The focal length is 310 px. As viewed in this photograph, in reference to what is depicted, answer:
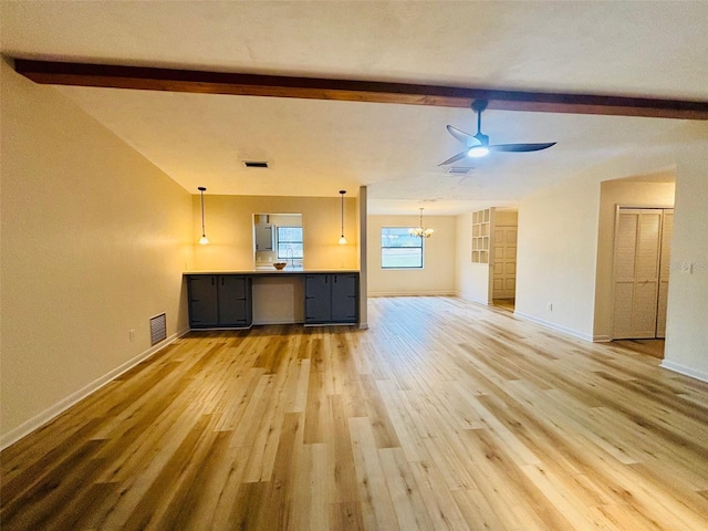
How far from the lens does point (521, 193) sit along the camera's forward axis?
5902 mm

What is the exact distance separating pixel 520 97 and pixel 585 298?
134 inches

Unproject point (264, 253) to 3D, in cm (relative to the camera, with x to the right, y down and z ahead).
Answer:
(-217, -28, 755)

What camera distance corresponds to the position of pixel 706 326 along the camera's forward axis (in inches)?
127

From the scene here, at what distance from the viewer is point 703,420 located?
2.45 metres

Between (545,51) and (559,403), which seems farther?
(559,403)

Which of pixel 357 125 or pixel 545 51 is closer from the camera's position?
pixel 545 51

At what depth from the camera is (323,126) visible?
11.1 feet

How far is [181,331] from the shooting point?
5.05 metres

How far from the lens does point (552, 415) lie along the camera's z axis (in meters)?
2.54

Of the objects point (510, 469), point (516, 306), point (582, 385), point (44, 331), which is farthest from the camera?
point (516, 306)

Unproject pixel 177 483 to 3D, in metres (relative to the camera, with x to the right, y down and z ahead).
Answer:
(-1.02, 1.26, 1.78)

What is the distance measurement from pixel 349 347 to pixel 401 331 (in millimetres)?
1232

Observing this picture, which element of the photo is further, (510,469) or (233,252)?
(233,252)

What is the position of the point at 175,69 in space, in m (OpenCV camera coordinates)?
(-1.39, -1.52, 2.40)

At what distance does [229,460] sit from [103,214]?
2.71m

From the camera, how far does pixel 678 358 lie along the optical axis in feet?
11.4

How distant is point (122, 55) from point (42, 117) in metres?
0.86

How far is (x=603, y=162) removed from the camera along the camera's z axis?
4379 mm

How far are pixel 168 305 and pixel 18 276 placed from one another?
2461mm

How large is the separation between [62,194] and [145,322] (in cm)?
190

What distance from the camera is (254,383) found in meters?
3.18

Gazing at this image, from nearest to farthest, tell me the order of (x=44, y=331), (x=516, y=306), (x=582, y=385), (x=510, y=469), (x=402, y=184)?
(x=510, y=469)
(x=44, y=331)
(x=582, y=385)
(x=402, y=184)
(x=516, y=306)
